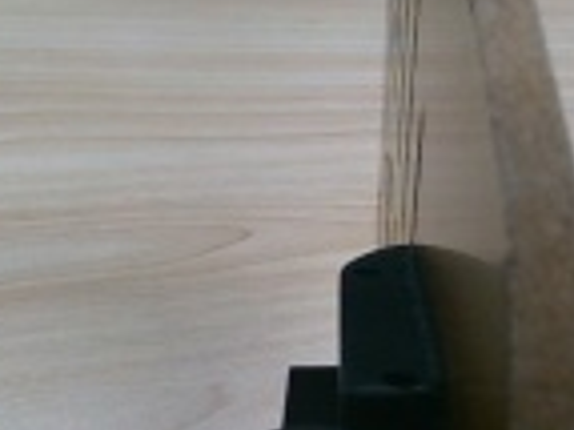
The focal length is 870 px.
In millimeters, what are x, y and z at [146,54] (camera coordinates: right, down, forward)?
(-55, -63, 357)

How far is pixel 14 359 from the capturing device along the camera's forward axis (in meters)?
0.243

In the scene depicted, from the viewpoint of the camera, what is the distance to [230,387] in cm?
24.9

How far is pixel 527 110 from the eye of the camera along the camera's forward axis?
0.062 metres

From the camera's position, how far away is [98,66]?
345mm

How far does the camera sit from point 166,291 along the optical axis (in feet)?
0.887

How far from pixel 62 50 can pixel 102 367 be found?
15.1 cm

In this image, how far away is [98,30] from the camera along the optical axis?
0.362m

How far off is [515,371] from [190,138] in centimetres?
27.6

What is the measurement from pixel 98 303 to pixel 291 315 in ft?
0.192

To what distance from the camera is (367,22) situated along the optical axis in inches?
16.00

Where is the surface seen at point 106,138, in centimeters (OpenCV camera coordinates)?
(-6.3, -2.6, 31.6)

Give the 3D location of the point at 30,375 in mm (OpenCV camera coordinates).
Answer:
(-70, 44, 240)

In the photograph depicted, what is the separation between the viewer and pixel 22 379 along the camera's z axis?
239 millimetres

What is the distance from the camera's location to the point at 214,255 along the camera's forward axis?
0.285m
